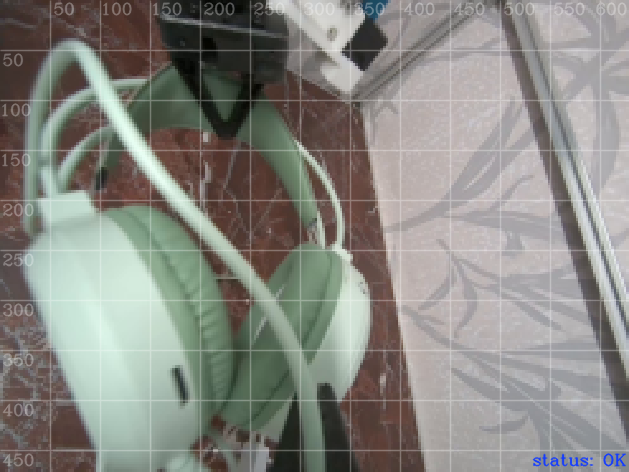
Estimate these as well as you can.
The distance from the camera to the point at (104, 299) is 8.3 cm.
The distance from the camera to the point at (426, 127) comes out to 70.4 cm.
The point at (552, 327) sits 50.7 cm from the camera.
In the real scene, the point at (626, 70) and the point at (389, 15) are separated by 44.0 cm, point to point.
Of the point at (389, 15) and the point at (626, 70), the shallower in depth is the point at (626, 70).
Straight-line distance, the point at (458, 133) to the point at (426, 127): 8.5 cm.
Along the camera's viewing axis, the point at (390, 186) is 77.1 cm out.
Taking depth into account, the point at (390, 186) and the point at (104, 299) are 75.7 cm apart.
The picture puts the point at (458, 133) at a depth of 64.6 cm.
